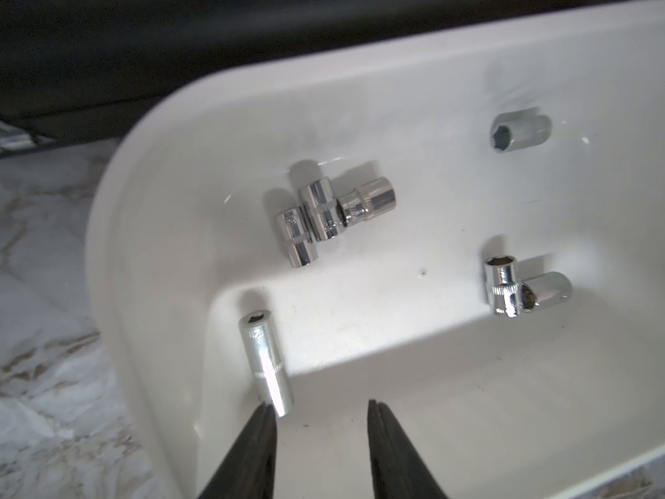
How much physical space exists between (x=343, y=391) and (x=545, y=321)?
136mm

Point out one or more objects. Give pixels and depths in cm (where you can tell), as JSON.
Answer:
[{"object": "storage box", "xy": [154, 181]}, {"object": "long socket", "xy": [266, 363], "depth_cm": 13.6}]

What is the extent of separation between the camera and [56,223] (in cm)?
11.9

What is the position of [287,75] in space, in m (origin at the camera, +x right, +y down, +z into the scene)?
(-0.011, -0.040, 0.070)

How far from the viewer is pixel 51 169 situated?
0.379 ft

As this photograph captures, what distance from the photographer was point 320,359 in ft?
0.50

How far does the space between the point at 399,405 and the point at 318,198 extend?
0.12 meters

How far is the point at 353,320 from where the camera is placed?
153 mm

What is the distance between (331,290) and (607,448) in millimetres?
140

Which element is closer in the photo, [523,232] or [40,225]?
[40,225]

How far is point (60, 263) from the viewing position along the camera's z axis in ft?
0.40

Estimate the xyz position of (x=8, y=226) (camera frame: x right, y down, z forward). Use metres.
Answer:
(-0.138, -0.009, 0.115)

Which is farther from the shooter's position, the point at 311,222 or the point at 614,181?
the point at 614,181

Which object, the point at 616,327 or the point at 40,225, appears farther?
the point at 616,327

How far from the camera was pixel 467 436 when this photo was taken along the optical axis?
142 millimetres

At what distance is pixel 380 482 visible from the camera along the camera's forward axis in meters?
0.08

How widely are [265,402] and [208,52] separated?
0.454 ft

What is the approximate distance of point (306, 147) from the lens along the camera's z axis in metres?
0.13
